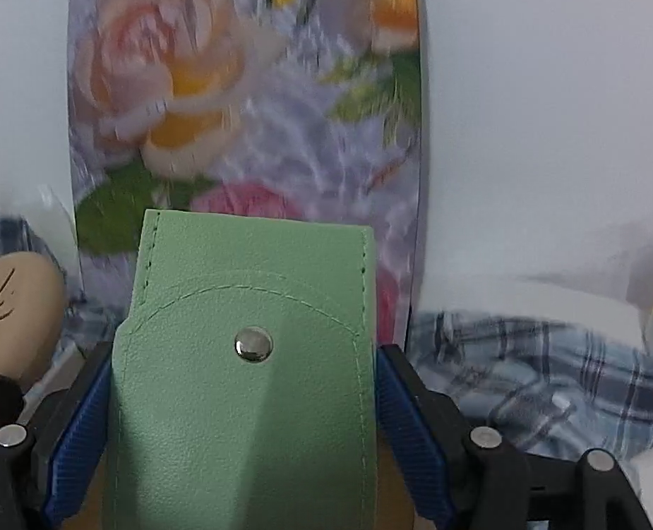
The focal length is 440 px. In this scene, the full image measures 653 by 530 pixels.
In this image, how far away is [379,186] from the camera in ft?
0.89

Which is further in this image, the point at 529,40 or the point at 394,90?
the point at 529,40

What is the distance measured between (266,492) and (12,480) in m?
0.06

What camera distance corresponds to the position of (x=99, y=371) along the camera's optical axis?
0.10m

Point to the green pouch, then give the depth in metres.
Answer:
(246, 401), 0.104 metres

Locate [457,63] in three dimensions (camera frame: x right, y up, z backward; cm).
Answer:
(10.8, 15.2, -30.1)

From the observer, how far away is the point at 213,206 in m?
0.30

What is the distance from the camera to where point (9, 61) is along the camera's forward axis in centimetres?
35.2

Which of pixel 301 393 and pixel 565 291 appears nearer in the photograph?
pixel 301 393

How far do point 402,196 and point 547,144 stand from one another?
0.16 meters

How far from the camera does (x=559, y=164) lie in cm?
32.6

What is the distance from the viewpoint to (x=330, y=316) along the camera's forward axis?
0.12 meters

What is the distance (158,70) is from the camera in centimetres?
28.4

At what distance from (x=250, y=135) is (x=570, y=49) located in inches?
10.34

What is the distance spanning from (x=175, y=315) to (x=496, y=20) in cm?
31.2

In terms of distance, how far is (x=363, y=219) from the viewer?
0.28m

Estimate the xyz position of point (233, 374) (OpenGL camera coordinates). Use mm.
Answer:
(-23, -28, -106)

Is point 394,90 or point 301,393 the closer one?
point 301,393
